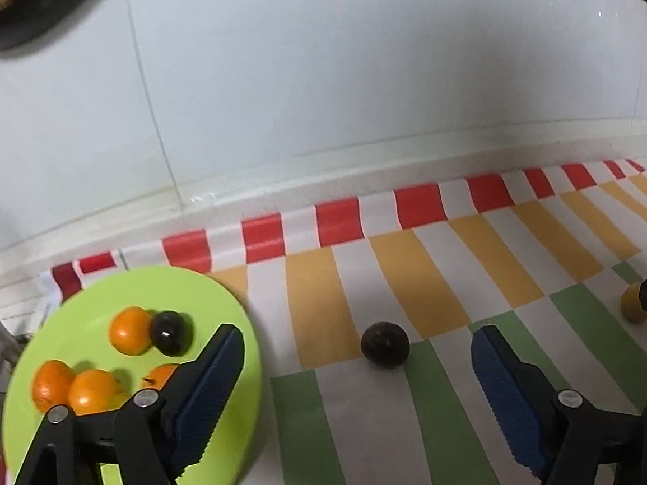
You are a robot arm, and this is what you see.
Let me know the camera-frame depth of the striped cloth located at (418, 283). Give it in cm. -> 24.3
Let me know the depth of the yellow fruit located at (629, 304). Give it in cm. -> 18.4
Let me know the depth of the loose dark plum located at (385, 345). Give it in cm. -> 18.1
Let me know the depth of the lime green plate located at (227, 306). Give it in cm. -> 21.1
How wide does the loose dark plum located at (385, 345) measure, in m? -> 0.029
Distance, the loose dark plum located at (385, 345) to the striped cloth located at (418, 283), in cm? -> 7.3
